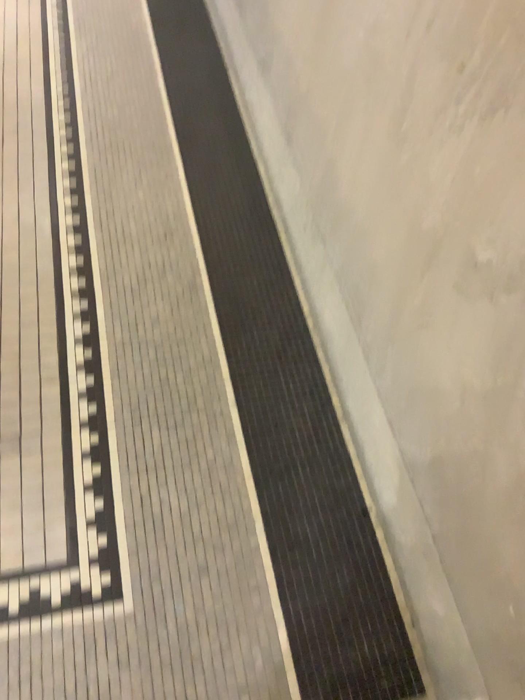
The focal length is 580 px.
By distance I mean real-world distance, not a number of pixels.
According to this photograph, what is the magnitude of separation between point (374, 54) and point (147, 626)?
1258 millimetres

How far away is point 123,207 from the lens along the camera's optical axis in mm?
1821

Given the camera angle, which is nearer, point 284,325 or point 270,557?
point 270,557

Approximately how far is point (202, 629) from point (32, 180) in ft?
4.61

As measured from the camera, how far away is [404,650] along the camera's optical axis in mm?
1252

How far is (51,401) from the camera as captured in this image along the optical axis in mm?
1412

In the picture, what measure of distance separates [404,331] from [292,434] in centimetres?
46

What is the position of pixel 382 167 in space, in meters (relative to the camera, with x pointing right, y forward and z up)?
(0.24, 1.18, 0.37)

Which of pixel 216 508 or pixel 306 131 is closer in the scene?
pixel 216 508

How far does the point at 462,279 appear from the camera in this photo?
962mm

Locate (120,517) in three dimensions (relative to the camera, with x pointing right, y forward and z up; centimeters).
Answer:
(-32, 129, -38)

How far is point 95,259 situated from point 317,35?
2.79ft

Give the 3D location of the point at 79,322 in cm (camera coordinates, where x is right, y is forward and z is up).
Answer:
(-50, 155, 7)

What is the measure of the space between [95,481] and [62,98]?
144 cm

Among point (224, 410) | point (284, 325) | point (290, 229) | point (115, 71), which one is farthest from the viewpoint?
point (115, 71)

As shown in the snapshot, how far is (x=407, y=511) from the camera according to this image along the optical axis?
1225mm

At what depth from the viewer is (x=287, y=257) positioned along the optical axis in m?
1.83

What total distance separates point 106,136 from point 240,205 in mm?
533

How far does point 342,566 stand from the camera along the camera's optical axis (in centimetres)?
132

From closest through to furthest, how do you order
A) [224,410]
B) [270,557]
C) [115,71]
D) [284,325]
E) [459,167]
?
[459,167], [270,557], [224,410], [284,325], [115,71]

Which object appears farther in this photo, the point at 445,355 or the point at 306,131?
the point at 306,131

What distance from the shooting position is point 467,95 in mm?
905

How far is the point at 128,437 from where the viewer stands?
1402mm
